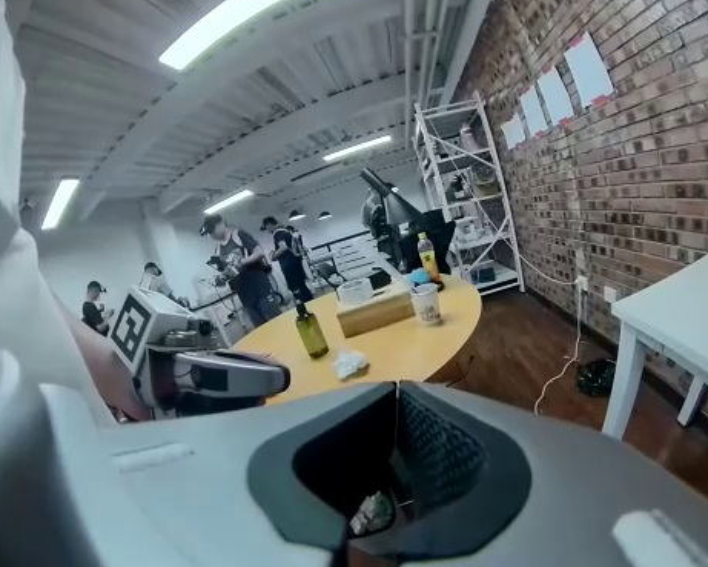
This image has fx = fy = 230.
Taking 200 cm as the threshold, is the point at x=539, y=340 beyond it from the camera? no
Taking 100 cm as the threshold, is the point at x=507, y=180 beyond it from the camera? yes
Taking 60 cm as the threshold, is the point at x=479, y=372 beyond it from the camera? yes
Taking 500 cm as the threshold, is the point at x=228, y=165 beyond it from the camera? no
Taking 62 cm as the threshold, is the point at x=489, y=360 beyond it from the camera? yes
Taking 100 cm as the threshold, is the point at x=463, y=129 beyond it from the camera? yes
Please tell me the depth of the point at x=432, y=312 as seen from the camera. 58 cm
